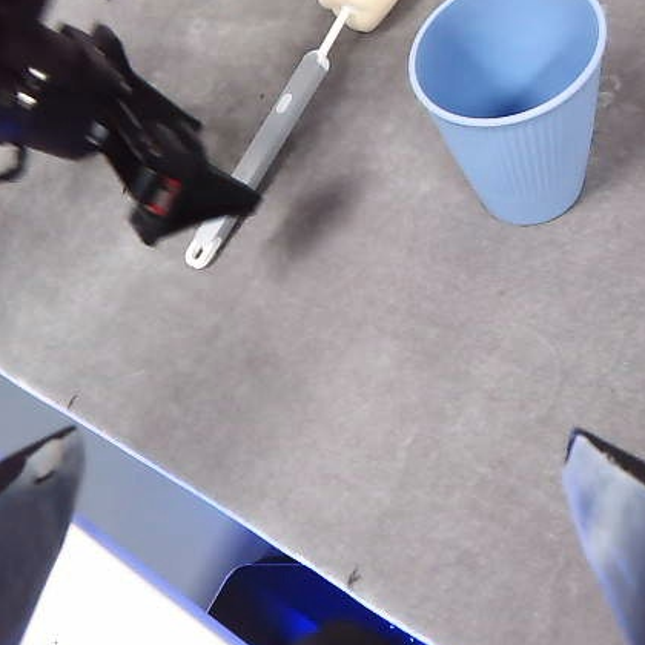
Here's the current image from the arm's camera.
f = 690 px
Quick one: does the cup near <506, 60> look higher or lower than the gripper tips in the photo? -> Higher
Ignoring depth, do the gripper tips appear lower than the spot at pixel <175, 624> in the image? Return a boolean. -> False
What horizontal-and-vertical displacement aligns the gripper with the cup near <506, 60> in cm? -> 9.0 cm to the right / 6.4 cm up
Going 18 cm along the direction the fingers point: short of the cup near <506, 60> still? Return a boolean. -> True
